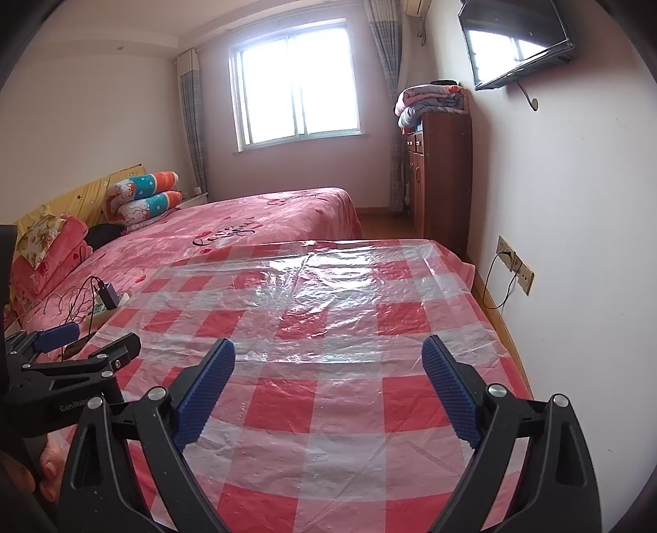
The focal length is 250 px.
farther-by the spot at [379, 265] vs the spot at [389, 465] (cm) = 25.5
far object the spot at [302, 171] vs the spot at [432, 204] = spot at [302, 171]
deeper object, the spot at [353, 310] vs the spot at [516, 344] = spot at [516, 344]
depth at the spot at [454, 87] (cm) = 105.8
